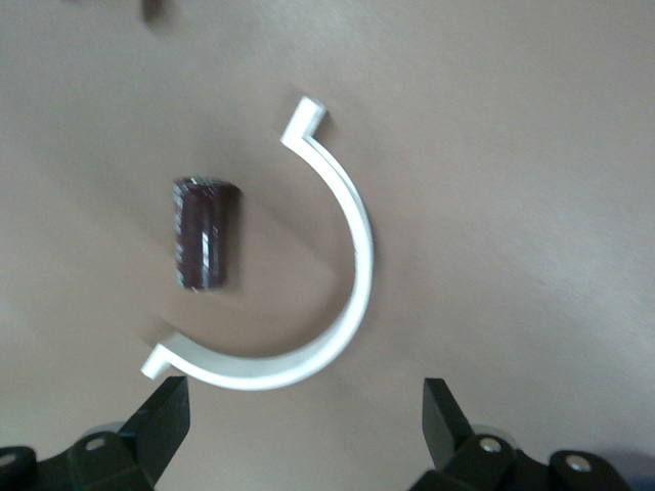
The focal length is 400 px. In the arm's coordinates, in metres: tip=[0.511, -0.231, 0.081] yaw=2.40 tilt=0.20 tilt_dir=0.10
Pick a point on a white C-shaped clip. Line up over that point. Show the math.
White C-shaped clip: pixel (351, 318)
Spot straight below the gripper: (331, 319)
Offset right in the picture ≈ 0.014 m
Offset up in the picture ≈ 0.009 m
Picture right, in the arm's axes = (cos(yaw), sin(yaw)) = (cos(2.40), sin(2.40)) = (-0.737, 0.675)
Picture up, in the arm's axes = (-sin(yaw), cos(yaw)) = (-0.675, -0.737)
Move = offset right × picture right + offset up × picture up = 0.014 × (-0.737, 0.675) + 0.009 × (-0.675, -0.737) = (-0.016, 0.003) m
New position = tip + move = (0.511, -0.231) + (-0.016, 0.003) = (0.495, -0.228) m
Distance to move = √((-0.016)² + 0.003²) = 0.016 m
Lined up to begin with (within 0.02 m)? 0.016 < 0.02, so yes
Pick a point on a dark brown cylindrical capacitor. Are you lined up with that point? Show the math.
Dark brown cylindrical capacitor: pixel (205, 234)
Spot straight below the gripper: (331, 319)
Offset right in the picture ≈ -0.068 m
Offset up in the picture ≈ 0.056 m
Picture right, in the arm's axes = (cos(yaw), sin(yaw)) = (cos(2.40), sin(2.40)) = (-0.737, 0.675)
Picture up, in the arm's axes = (-sin(yaw), cos(yaw)) = (-0.675, -0.737)
Move = offset right × picture right + offset up × picture up = -0.068 × (-0.737, 0.675) + 0.056 × (-0.675, -0.737) = (0.012, -0.087) m
New position = tip + move = (0.511, -0.231) + (0.012, -0.087) = (0.523, -0.318) m
Distance to move = √(0.012² + (-0.087)²) = 0.088 m
Lined up (within 0.02 m)? 0.088 ≥ 0.02, so no
